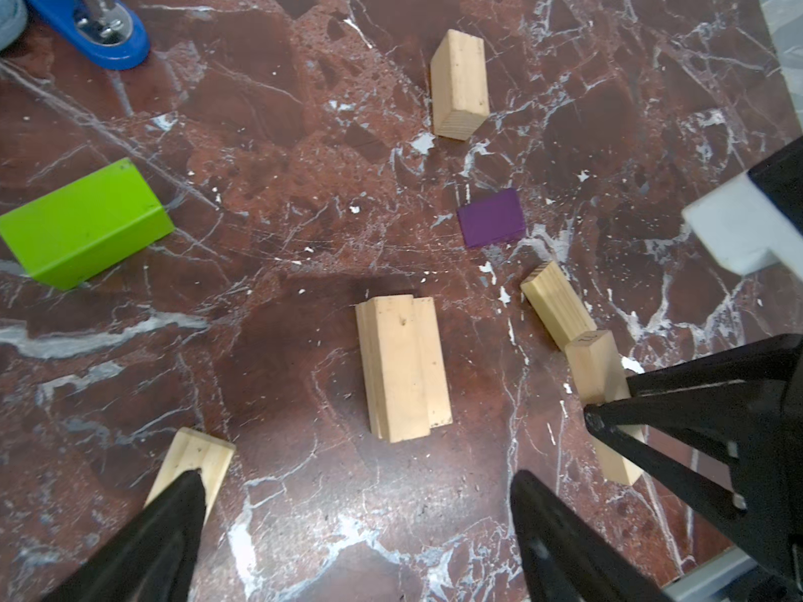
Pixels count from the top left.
What's the sideways correction so the jaws line up with the green block near x=80, y=229?
Answer: 12.7 cm left
Check the distance from my fingertips to the wood block near x=458, y=65.
Answer: 26.1 cm
What side-to-side motion aligns the claw with the purple block near x=491, y=220?
Answer: 9.7 cm right
What distance along the pointing axis separates the jaws from the green block near x=80, y=229?
Answer: 9.3 cm
find the forward offset of the purple block near x=491, y=220 from the fingertips along the gripper's pointing direction
Answer: 17.9 cm
